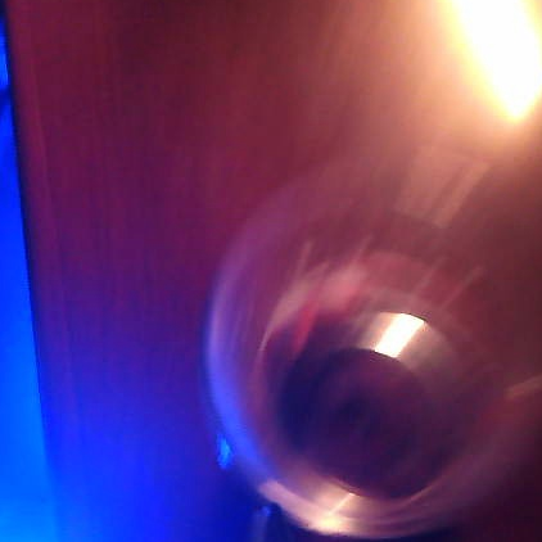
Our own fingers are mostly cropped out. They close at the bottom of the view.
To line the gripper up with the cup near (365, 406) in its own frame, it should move 2.5 centimeters right and 6.5 centimeters down.
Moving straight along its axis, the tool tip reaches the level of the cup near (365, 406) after 9.6 centimeters.
